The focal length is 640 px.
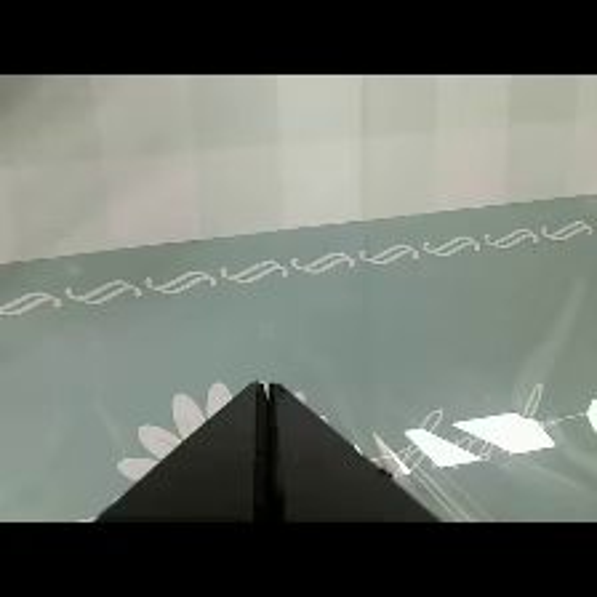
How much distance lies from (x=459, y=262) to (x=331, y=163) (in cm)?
8.9

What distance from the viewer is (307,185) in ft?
0.97

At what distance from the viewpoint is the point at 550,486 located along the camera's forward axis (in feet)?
1.29

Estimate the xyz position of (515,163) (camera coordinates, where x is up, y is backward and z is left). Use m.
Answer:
(0.074, -0.324, -0.120)

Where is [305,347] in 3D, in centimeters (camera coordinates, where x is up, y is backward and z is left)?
(-2.0, -32.1, -1.3)

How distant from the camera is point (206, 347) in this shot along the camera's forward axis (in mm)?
307

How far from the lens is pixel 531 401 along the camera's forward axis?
37.1 centimetres

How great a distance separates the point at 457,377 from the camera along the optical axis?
0.35m

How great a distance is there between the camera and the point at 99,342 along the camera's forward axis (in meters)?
0.29

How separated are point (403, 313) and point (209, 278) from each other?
0.10 metres

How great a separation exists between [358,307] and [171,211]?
0.345ft

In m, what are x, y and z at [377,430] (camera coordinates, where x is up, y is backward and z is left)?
(-0.066, -0.348, -0.054)

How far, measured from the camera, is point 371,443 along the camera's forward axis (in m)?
0.35

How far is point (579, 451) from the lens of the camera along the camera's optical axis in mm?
393

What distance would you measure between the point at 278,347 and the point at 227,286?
0.136 feet

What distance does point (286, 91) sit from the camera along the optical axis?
0.924ft

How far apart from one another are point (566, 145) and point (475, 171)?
2.08 inches

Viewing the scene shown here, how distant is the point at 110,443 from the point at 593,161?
0.937 ft

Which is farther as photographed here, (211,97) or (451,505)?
(451,505)
